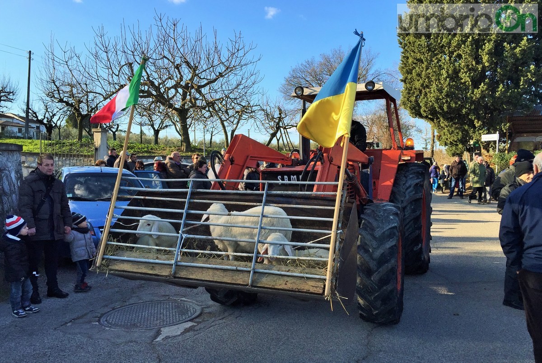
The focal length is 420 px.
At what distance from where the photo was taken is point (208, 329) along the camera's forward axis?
4.21m

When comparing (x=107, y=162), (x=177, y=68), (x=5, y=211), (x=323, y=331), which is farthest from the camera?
(x=177, y=68)

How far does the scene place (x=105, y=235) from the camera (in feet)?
12.5

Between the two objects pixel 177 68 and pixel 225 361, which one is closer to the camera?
pixel 225 361

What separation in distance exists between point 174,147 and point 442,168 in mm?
19287

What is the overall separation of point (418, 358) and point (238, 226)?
191 centimetres

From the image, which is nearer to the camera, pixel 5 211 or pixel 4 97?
pixel 5 211

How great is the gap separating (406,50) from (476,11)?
173 inches

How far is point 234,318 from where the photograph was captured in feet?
14.8

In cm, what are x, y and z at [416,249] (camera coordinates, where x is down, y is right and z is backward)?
(96, 204, -583)

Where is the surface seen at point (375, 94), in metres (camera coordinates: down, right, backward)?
(-1.33, 1.60, -6.37)

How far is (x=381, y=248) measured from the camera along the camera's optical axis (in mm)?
3787

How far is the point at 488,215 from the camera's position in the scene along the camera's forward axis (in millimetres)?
13633

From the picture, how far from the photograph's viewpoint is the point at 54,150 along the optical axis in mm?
15422

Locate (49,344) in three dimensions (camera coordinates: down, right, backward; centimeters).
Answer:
(153, -208, -391)

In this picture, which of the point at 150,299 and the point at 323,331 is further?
the point at 150,299

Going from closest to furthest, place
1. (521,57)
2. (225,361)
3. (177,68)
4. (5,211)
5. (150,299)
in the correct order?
1. (225,361)
2. (150,299)
3. (5,211)
4. (177,68)
5. (521,57)

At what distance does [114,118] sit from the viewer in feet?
15.7

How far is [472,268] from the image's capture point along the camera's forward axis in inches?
262

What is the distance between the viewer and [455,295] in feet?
17.4

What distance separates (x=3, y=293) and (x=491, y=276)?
22.6 ft

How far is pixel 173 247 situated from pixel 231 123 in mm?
18040

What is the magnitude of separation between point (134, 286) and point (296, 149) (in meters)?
3.33
